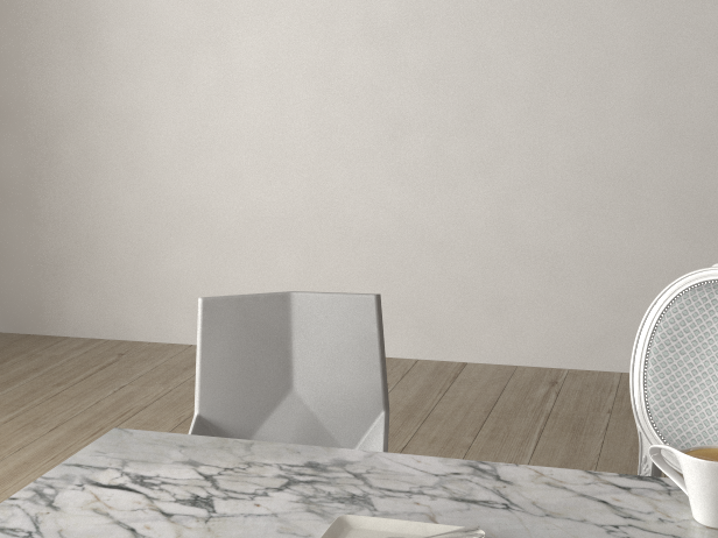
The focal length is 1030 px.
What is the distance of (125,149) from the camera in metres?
4.28

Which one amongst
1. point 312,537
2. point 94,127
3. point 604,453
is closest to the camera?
point 312,537

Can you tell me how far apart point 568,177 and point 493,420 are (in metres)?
0.94

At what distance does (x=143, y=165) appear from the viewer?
4.27 m

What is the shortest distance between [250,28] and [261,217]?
2.43ft

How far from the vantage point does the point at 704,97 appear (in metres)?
3.49

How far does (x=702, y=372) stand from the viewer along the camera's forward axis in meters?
1.86

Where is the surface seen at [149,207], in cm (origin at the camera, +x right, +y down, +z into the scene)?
(-86, -25, 430)

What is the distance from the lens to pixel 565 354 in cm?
386

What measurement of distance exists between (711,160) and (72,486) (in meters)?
2.63

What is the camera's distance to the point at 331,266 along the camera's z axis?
409 centimetres

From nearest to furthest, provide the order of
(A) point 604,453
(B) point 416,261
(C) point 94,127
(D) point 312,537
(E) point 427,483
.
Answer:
(D) point 312,537
(E) point 427,483
(A) point 604,453
(B) point 416,261
(C) point 94,127

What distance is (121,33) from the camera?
4.17 meters

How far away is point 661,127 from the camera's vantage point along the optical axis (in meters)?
3.56

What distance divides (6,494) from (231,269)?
1.46 metres

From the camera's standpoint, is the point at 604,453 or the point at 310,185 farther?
the point at 310,185

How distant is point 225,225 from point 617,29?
1.72 meters

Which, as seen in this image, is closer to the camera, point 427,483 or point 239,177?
point 427,483

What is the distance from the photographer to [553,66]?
3637 mm

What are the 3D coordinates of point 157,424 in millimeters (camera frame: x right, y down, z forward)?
(-660, 510, 3494)

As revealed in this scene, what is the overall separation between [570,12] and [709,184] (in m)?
0.78

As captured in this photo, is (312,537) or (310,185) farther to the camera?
(310,185)

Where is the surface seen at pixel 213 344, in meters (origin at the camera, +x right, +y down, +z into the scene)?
(-0.29, 0.15, 2.10)
